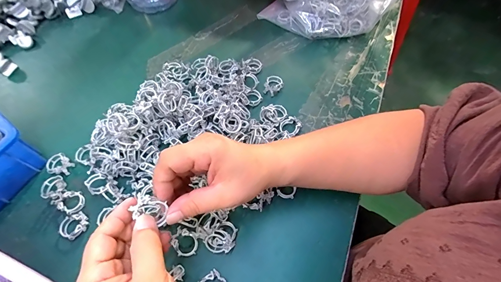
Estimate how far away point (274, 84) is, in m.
0.404
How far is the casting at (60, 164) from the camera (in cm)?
35.5
